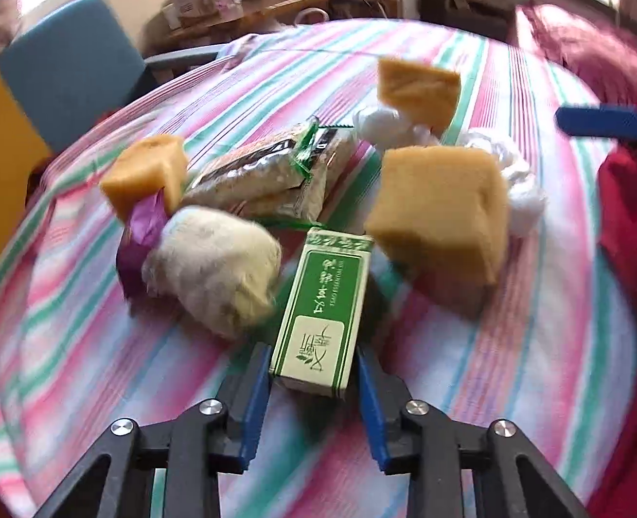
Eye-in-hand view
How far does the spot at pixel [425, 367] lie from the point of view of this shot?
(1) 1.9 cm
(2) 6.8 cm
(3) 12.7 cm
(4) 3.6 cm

3

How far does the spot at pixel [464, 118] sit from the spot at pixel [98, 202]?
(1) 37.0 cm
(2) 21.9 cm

1

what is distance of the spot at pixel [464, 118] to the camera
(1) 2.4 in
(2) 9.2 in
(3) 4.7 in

2

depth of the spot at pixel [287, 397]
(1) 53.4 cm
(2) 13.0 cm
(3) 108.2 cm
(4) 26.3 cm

2

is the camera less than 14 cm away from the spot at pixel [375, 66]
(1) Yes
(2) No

2

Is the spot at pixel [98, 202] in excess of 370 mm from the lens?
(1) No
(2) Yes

1

